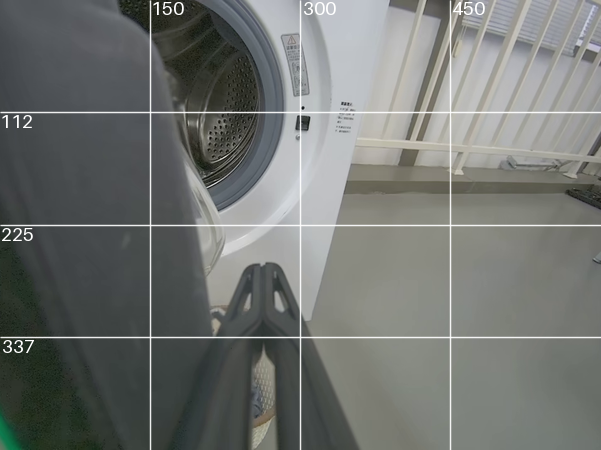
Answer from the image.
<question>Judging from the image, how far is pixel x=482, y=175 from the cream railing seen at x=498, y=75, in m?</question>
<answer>approx 0.49m</answer>
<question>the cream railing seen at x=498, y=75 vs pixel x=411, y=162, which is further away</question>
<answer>Looks like pixel x=411, y=162.</answer>
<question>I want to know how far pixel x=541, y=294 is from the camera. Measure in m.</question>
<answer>Pixel x=541, y=294 sits about 0.98m away.</answer>
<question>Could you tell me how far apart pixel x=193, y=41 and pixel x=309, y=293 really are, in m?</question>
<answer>I'd say 0.55m.</answer>
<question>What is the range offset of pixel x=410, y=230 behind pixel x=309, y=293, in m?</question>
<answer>Depth difference is 0.57m.</answer>
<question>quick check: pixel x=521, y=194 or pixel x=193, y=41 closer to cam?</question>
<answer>Pixel x=193, y=41 is closer to the camera.</answer>
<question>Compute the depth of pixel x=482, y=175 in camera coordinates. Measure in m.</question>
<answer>Roughly 1.64m.</answer>
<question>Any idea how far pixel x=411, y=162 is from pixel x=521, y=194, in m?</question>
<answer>It's about 0.62m.</answer>
